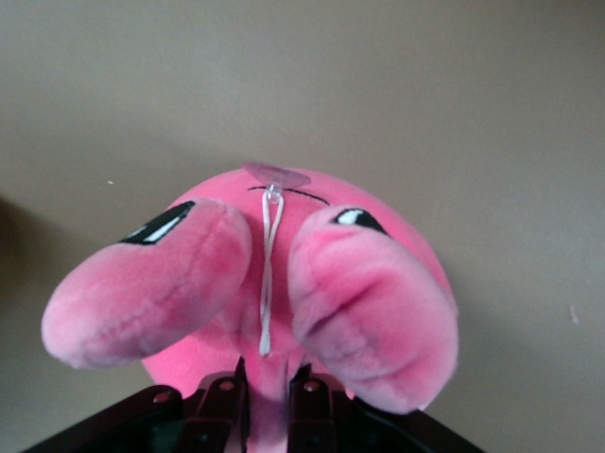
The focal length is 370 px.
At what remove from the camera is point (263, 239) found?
140mm

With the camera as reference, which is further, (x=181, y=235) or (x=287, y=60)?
(x=287, y=60)

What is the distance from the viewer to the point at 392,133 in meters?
0.256

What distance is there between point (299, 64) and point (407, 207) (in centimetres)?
12.7

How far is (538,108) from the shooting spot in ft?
0.807

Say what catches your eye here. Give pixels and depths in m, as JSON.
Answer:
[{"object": "toy", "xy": [312, 284], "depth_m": 0.106}]

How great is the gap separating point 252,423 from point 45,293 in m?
0.255

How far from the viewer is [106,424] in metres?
0.100

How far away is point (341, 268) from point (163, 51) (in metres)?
0.241

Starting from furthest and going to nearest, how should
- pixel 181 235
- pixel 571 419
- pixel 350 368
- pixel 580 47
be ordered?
pixel 571 419
pixel 580 47
pixel 181 235
pixel 350 368

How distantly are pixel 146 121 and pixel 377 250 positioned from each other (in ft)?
0.761

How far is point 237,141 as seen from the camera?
0.875ft

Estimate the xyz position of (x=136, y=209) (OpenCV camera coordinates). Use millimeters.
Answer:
(-129, -15, 279)

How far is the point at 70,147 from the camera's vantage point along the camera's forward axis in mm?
279

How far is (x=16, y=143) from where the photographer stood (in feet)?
0.927

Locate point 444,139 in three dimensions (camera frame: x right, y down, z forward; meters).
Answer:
(0.097, -0.062, 0.254)

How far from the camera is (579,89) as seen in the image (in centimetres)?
24.2

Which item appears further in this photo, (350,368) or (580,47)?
(580,47)
